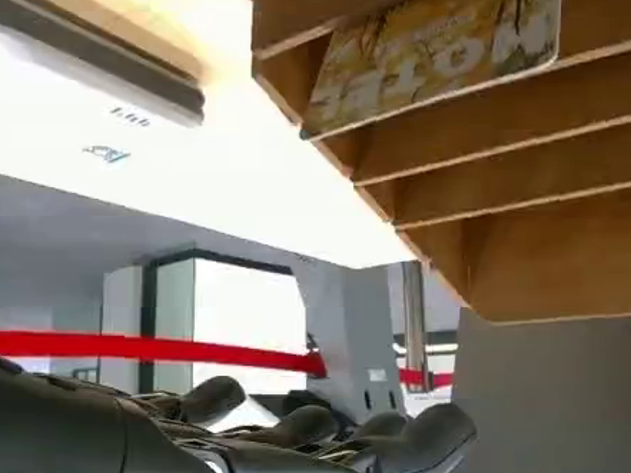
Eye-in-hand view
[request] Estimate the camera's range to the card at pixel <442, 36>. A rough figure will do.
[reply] 126 millimetres
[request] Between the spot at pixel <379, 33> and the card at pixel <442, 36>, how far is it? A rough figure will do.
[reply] 20 millimetres
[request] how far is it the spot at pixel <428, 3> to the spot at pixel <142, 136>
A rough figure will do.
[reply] 234 millimetres
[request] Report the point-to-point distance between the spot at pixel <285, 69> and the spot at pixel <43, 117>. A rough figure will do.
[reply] 187 millimetres
